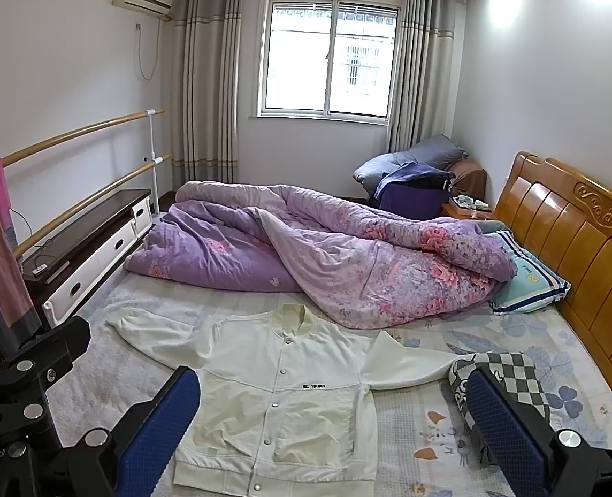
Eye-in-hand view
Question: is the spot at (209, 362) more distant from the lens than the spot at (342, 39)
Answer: no

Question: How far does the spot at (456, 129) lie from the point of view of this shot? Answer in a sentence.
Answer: From the viewpoint of this photo, the spot at (456, 129) is 3.16 m away.

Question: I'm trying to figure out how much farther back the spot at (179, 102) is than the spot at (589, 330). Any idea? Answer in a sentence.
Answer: The distance from the camera to the spot at (179, 102) exceeds that to the spot at (589, 330) by 2.35 m.

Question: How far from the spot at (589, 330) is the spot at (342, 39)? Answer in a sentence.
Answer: As the crow flies, the spot at (342, 39) to the spot at (589, 330) is 3.54 m.

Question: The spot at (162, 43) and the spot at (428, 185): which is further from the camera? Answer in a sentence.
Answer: Of the spot at (162, 43) and the spot at (428, 185), the camera is farther from the spot at (162, 43).

